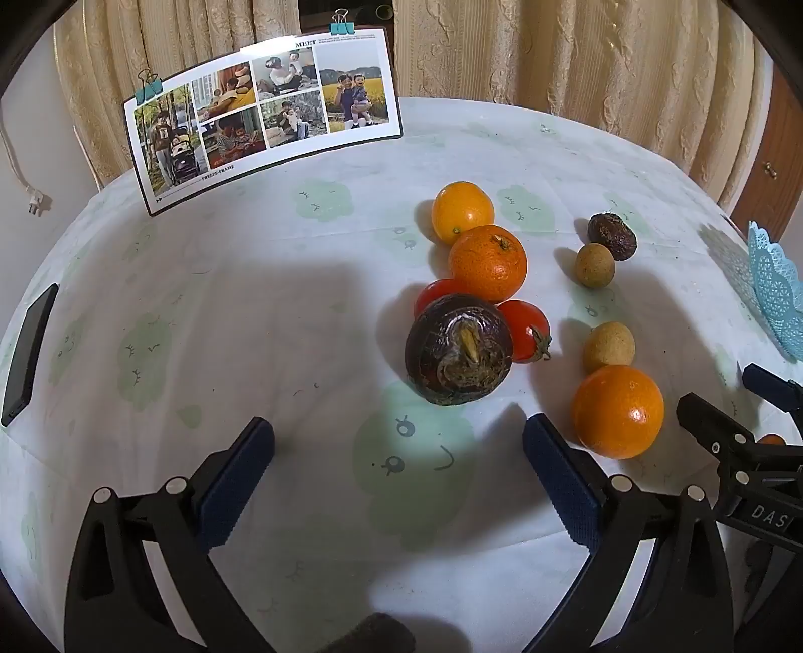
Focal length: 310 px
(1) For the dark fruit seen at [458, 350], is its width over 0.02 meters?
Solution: yes
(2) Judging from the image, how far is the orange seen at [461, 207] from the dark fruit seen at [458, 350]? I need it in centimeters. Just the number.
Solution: 9.6
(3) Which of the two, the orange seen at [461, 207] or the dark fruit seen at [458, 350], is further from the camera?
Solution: orange
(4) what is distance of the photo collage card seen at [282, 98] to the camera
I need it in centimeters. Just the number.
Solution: 22.8
